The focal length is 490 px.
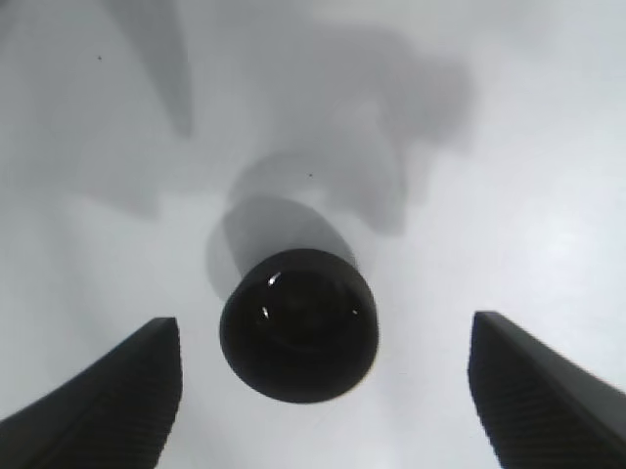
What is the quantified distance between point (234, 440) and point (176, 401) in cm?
14.9

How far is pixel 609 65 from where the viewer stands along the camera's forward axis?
154 mm

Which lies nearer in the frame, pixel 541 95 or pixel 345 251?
pixel 541 95

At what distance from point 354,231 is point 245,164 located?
0.048 meters

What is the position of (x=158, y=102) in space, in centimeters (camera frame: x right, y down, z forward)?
(-5.5, -4.2, 17.7)

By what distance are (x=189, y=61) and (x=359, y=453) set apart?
180 mm

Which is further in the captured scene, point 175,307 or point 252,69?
point 175,307

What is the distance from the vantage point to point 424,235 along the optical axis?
0.182 meters

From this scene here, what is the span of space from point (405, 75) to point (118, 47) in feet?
0.326

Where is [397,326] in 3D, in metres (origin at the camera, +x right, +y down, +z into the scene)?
(0.034, 0.044, 0.196)

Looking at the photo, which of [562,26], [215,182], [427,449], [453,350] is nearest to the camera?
[453,350]

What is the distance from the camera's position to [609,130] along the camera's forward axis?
161 millimetres

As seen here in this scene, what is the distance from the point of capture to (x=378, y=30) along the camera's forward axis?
6.26 inches

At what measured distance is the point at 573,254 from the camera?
6.97 inches

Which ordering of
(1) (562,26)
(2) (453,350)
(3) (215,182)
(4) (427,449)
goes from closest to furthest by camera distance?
(2) (453,350) → (1) (562,26) → (3) (215,182) → (4) (427,449)

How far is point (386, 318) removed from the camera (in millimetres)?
196

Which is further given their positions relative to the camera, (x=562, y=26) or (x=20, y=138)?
(x=20, y=138)

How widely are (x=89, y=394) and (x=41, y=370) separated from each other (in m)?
0.172

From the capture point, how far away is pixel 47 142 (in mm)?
187

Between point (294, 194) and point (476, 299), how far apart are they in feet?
0.263

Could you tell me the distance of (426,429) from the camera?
8.34 inches

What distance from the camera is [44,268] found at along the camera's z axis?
8.14 inches

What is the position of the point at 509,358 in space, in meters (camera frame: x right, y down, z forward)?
(0.037, 0.026, 0.092)
